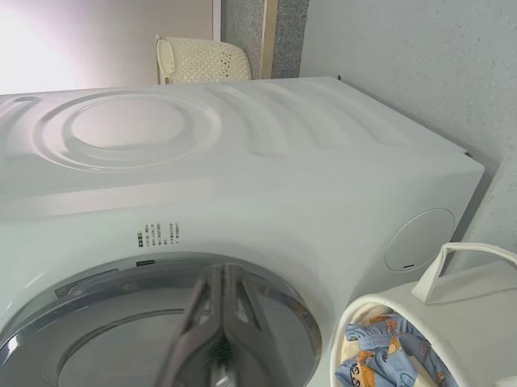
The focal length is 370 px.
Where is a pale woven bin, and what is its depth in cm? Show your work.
Location: (194, 59)
Edges: (157, 60), (246, 56)
Size in the image = √((246 − 157)² + (60 − 56)²) = 89 px
Real size ≈ 24.7 cm
Depth = focal length × real size ÷ size in the image = 370 × 24.7 ÷ 89 = 102.7 cm
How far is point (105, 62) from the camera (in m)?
1.168
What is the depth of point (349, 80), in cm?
79.8
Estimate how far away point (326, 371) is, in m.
0.680
